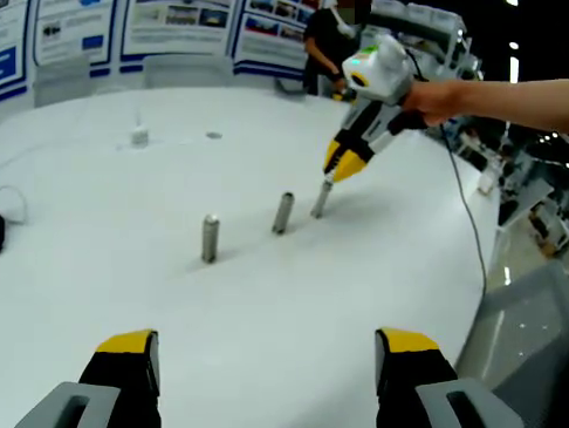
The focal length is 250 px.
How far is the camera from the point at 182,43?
1578mm

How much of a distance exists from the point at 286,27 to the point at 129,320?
2.716 m

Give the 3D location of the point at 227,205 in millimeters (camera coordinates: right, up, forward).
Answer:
(-77, 11, 333)

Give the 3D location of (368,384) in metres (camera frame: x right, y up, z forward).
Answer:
(0.080, -0.154, 0.180)

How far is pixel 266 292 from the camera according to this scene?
9.43 inches

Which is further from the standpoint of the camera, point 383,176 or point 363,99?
point 383,176

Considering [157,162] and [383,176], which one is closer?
[157,162]

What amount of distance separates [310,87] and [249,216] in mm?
1429

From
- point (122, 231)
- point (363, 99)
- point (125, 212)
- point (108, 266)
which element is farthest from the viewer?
point (363, 99)

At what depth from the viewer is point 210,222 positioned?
0.717 ft

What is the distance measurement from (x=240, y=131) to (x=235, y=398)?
54.8cm

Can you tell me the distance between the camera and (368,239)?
0.353 m

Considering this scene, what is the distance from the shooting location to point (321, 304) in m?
0.244

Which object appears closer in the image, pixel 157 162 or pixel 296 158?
pixel 157 162

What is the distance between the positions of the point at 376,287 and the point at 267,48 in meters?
2.505

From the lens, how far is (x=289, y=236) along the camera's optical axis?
0.316m

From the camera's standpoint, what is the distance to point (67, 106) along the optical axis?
1.817 feet

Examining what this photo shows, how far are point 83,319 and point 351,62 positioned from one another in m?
0.393

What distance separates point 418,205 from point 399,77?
0.339 meters

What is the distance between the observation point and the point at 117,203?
278 millimetres

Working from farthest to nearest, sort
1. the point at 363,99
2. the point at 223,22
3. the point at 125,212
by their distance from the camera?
the point at 223,22 > the point at 363,99 > the point at 125,212

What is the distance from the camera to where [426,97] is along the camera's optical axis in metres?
0.258

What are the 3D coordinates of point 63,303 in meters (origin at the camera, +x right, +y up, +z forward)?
(-0.206, -0.085, 0.153)
